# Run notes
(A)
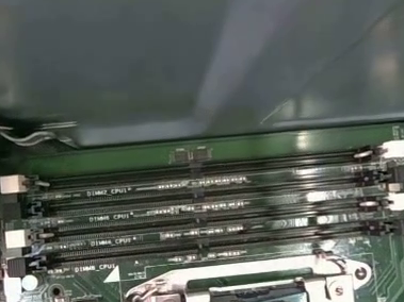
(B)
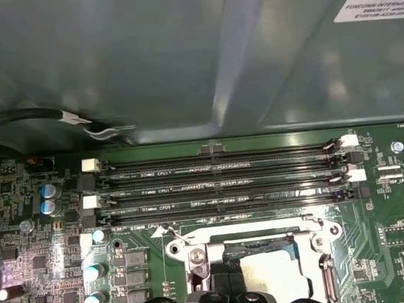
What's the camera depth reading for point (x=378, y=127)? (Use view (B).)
19.3 centimetres, roughly.
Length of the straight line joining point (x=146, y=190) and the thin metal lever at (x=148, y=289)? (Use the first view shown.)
It comes to 4.0 centimetres.
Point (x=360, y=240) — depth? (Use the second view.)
About 17.3 centimetres from the camera.
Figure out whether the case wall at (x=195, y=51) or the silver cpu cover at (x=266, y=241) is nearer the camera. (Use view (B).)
Pretty sure it's the case wall.
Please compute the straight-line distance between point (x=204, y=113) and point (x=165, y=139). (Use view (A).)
Straight line: 3.1 centimetres.
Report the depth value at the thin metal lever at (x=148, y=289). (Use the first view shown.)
16.5 centimetres from the camera.
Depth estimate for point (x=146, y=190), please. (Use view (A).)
17.1 centimetres, roughly.
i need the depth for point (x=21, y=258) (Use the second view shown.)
Point (x=21, y=258) sits about 16.5 centimetres away.
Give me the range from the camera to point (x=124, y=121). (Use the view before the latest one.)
That's 15.8 centimetres.
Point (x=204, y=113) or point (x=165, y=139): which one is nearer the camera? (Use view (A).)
Point (x=204, y=113), I think.
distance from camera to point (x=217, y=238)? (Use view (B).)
17.0 centimetres.
